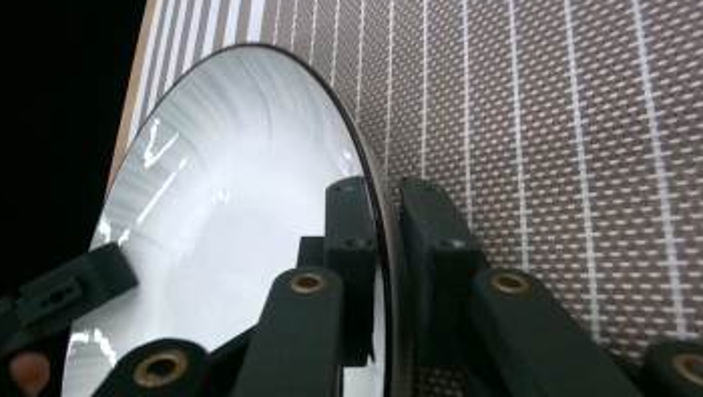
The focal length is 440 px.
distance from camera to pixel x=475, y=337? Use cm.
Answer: Around 7.2cm.
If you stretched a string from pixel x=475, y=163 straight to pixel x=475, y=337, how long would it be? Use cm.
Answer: Around 4.8cm.
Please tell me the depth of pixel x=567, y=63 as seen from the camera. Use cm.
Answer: Around 9.5cm.
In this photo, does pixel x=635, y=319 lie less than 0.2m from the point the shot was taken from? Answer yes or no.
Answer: Yes.
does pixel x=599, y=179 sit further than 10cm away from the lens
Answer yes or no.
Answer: No.
